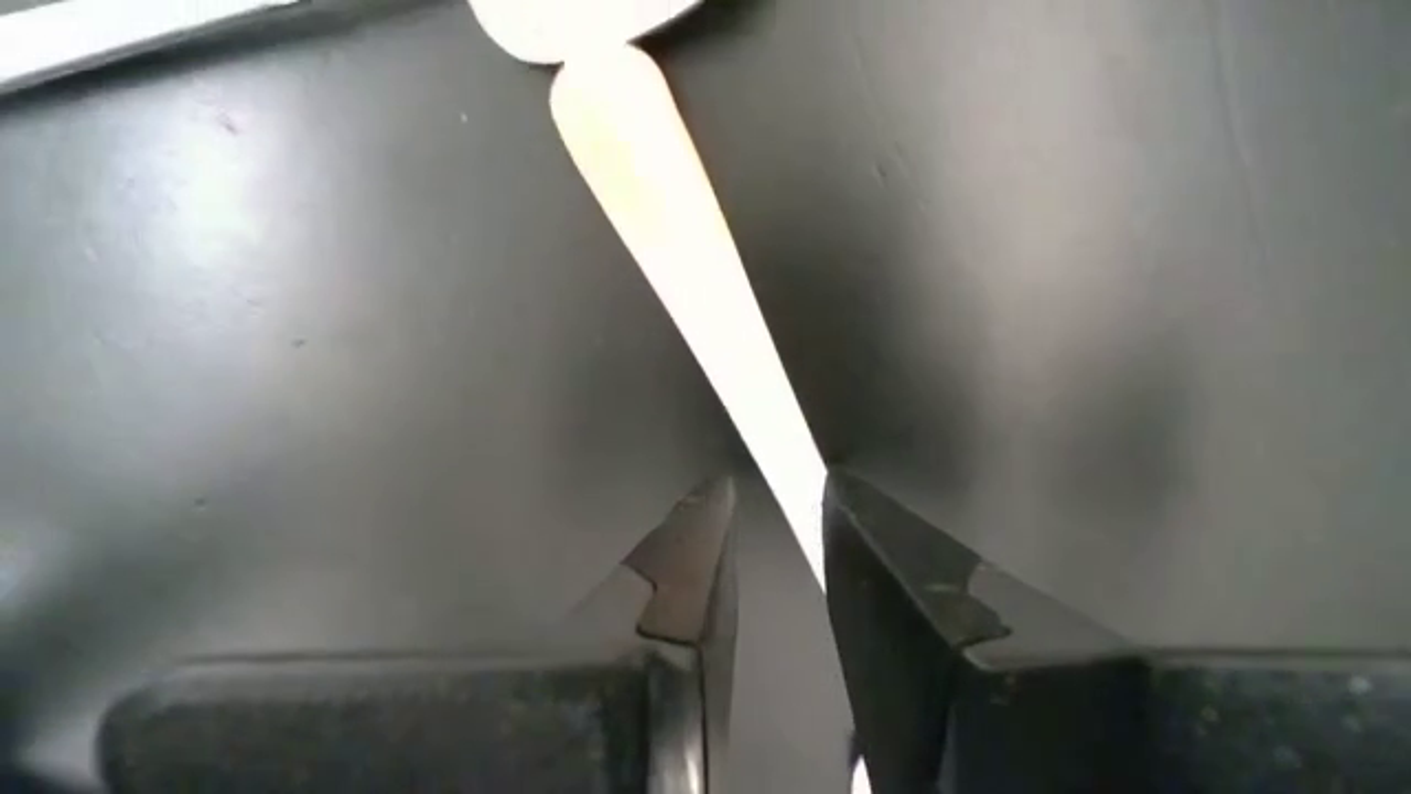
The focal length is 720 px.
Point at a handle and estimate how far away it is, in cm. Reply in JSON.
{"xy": [620, 122], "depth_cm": 11.5}
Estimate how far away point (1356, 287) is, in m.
0.10
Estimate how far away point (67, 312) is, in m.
0.14
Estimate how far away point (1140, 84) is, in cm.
10.3
